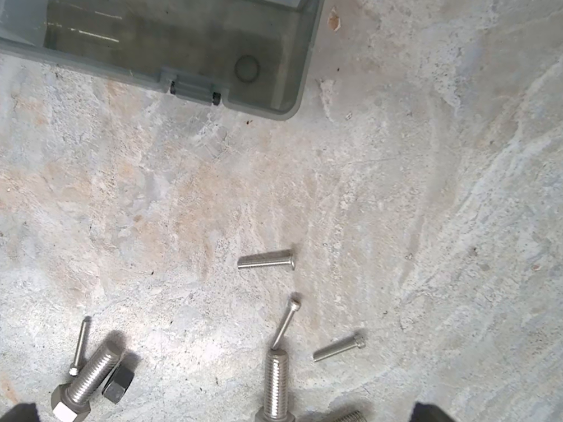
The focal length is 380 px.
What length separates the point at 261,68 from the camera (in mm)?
232

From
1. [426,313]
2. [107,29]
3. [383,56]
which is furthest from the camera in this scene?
[426,313]

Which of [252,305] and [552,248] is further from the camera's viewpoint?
[552,248]

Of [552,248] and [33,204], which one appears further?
[552,248]

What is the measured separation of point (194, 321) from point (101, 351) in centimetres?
6.3

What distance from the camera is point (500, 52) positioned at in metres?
0.26

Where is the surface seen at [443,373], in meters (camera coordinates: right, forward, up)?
(0.107, 0.279, -0.104)

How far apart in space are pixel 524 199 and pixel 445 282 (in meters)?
0.07

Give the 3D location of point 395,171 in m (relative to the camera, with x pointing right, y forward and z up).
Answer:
(0.070, 0.256, 0.023)

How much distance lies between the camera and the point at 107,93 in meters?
0.22

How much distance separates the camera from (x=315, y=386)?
0.878 feet

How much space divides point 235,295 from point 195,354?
48 millimetres

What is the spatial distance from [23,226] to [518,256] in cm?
32.7

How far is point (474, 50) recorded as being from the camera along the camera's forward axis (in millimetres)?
253

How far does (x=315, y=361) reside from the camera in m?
0.26

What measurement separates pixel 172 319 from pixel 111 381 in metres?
0.05

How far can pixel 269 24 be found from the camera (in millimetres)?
230

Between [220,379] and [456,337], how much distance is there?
6.39 inches

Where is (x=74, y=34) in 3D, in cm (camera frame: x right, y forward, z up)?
(-12.7, 21.3, 10.1)

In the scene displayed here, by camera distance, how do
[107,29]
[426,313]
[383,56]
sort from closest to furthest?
1. [107,29]
2. [383,56]
3. [426,313]

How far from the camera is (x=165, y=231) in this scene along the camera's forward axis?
23.8 centimetres

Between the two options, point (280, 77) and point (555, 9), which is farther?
point (555, 9)

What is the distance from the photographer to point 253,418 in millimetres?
264
